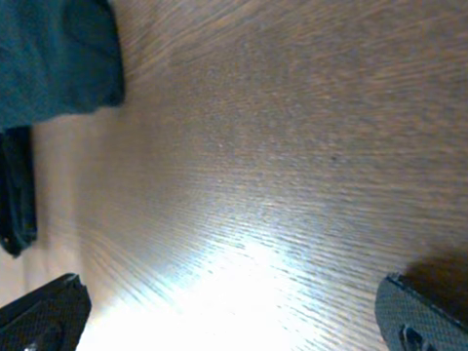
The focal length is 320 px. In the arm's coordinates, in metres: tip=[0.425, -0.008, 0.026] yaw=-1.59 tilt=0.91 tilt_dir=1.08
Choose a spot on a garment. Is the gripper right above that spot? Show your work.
Garment: pixel (23, 62)
Spot straight below the gripper: (308, 263)
Gap right in the image ≈ -0.231 m
Gap up in the image ≈ 0.115 m
Image right, in the arm's axes = (cos(yaw), sin(yaw)) = (cos(-1.59), sin(-1.59)) = (-0.019, -1.000)
Image up, in the arm's axes = (-sin(yaw), cos(yaw)) = (1.000, -0.019)
Move = gap right × image right + gap up × image up = -0.231 × (-0.019, -1.000) + 0.115 × (1.000, -0.019) = (0.119, 0.229) m
New position = tip + move = (0.425, -0.008) + (0.119, 0.229) = (0.544, 0.221) m
Distance to move = √(0.119² + 0.229²) = 0.258 m
Lined up (within 0.02 m)? 0.258 ≥ 0.02, so no
